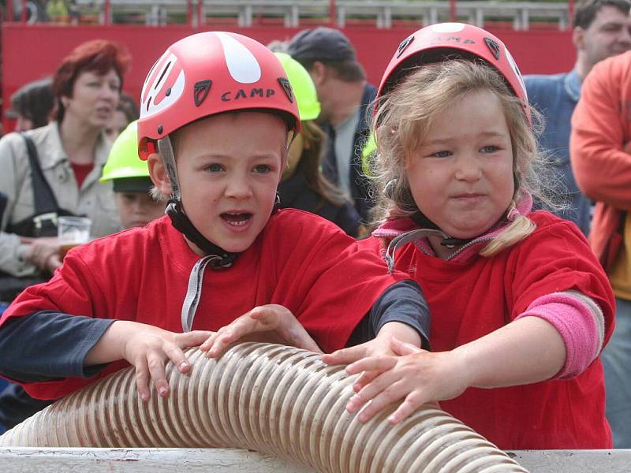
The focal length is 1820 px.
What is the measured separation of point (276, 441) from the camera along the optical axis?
12.5ft

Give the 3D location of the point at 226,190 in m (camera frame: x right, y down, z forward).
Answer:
(-0.23, -0.12, 4.68)

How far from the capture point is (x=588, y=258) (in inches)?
178

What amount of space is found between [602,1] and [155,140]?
615cm

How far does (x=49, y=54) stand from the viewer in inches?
1020

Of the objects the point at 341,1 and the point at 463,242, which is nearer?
the point at 463,242

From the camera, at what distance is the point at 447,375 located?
367 cm

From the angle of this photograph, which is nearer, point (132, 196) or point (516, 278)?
point (516, 278)

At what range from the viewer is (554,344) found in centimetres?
399

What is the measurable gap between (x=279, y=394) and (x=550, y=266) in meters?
0.90

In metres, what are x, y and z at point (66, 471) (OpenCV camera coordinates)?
(-0.49, 0.46, 3.60)

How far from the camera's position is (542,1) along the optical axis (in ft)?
168

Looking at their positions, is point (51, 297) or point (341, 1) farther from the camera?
point (341, 1)

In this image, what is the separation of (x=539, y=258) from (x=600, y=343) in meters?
0.33

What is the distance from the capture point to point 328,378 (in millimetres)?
3778

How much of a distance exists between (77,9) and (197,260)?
1064 inches

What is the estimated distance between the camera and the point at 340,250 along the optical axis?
15.9ft

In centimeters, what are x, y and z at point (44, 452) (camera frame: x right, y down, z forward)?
(-54, 43, 362)

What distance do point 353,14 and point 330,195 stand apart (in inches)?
1037

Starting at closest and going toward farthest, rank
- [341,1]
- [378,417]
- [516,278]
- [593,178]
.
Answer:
[378,417], [516,278], [593,178], [341,1]

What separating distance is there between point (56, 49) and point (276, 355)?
22.5 m

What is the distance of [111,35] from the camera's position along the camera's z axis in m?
26.1

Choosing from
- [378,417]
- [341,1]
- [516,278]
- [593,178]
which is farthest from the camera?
[341,1]
